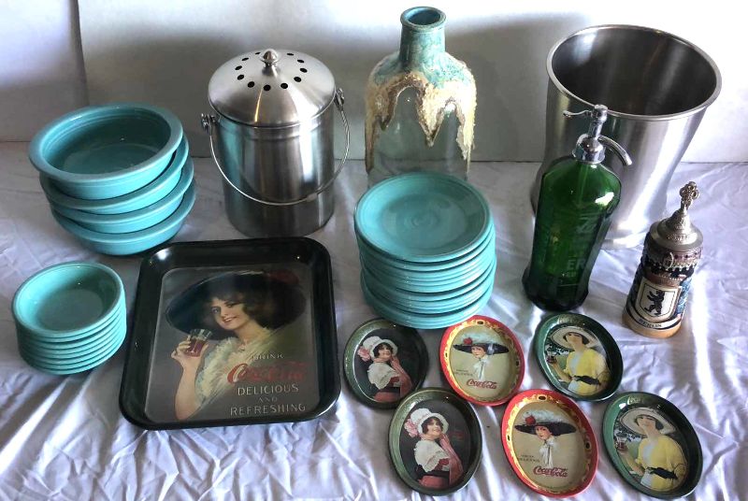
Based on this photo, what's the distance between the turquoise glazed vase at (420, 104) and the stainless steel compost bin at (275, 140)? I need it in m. Roughly 0.21 meters.
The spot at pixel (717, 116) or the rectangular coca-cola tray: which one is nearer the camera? The rectangular coca-cola tray.
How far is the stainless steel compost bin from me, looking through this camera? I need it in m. Roughly 1.52 meters.
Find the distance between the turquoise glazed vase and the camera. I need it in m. Roughly 1.57 meters.
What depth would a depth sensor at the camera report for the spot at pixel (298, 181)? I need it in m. Roughly 1.58 meters.
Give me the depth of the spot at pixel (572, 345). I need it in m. Roughly 1.50 meters.
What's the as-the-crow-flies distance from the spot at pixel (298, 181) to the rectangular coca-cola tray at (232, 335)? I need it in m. Roughly 0.24 meters.
